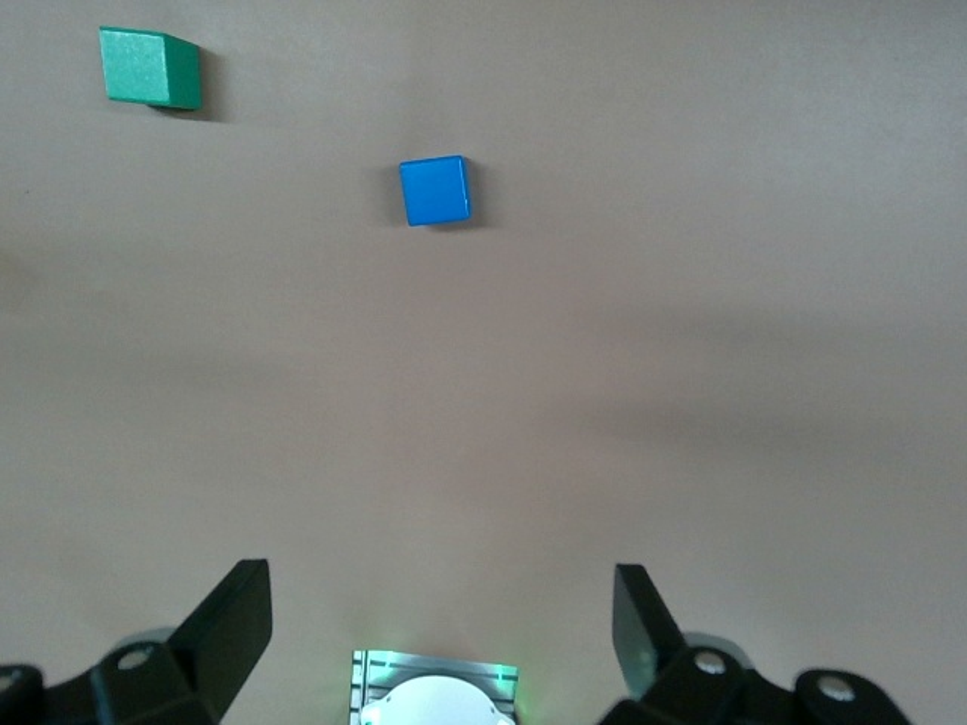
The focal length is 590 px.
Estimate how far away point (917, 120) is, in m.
0.48
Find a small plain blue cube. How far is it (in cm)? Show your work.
Location: (434, 182)
Opposite edges: (432, 159), (440, 222)
Apparent size = √((440 − 432)² + (222 − 159)²) = 64 px
Actual size ≈ 4.8 cm
Distance from the camera = focal length × actual size ÷ apparent size = 590 × 4.8 ÷ 64 = 44.2 cm
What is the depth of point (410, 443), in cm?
58.3
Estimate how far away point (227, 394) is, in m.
0.57
